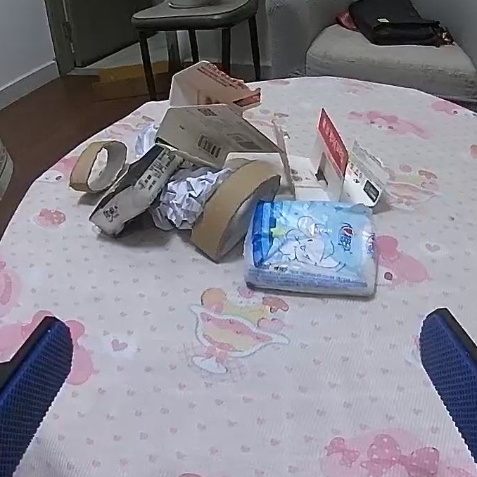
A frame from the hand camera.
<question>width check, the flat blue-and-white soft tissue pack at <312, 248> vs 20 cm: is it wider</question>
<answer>nope</answer>
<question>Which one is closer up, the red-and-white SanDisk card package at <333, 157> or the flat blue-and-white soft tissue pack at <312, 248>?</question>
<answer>the flat blue-and-white soft tissue pack</answer>
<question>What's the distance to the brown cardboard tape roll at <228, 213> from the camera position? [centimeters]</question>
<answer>roughly 25.6 cm</answer>
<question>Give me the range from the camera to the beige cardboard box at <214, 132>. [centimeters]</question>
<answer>roughly 29.1 cm</answer>
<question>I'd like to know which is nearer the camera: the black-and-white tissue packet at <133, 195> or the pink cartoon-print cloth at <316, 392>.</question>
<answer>the pink cartoon-print cloth</answer>
